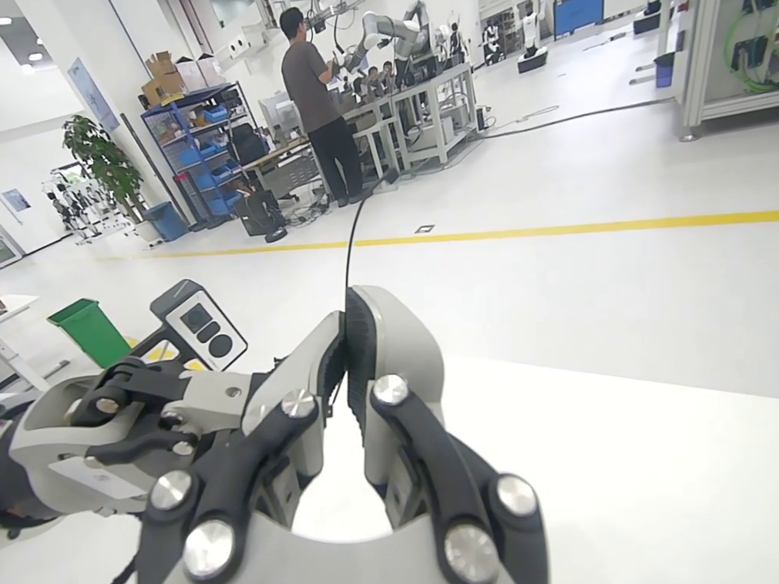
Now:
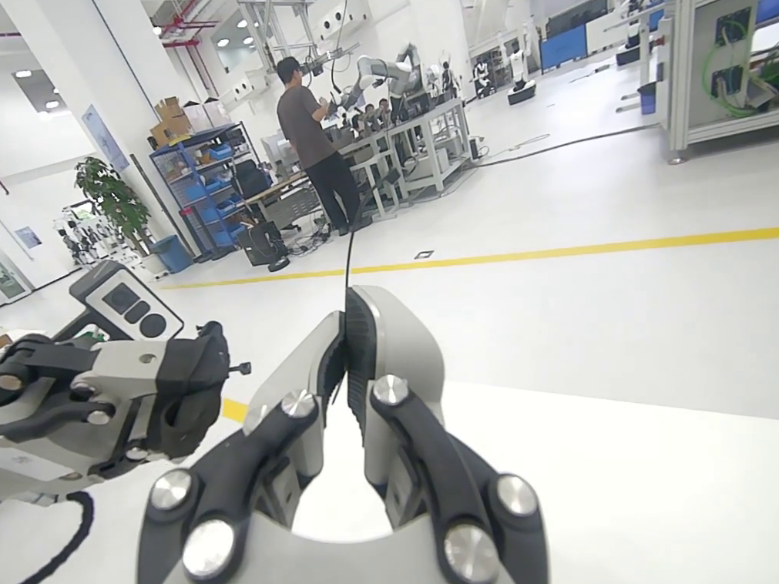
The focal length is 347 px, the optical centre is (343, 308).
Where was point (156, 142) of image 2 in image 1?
[147, 101]
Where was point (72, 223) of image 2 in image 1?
[61, 186]
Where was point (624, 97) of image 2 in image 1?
[639, 68]
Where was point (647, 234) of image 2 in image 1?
[654, 213]
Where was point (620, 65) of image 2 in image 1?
[637, 33]
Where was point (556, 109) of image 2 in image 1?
[567, 79]
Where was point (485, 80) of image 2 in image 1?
[494, 45]
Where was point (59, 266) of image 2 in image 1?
[49, 230]
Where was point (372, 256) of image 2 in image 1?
[372, 229]
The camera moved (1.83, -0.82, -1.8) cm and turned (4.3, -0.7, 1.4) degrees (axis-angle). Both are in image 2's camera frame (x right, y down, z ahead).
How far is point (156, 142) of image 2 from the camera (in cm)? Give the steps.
Match in image 1: (147, 101)
Lens distortion: small
Corrected for the turn = (147, 101) rotated by (-4.3, 0.7, -1.4) degrees = (156, 141)
Parallax in y = 141 − 142 = -1 px, too small to triangulate
Depth ≈ 429.4 cm
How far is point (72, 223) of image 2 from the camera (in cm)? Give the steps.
Match in image 1: (61, 186)
Lens distortion: small
Corrected for the turn = (61, 186) rotated by (-4.3, 0.7, -1.4) degrees = (72, 222)
Parallax in y = 222 − 223 = -1 px, too small to triangulate
Depth ≈ 569.4 cm
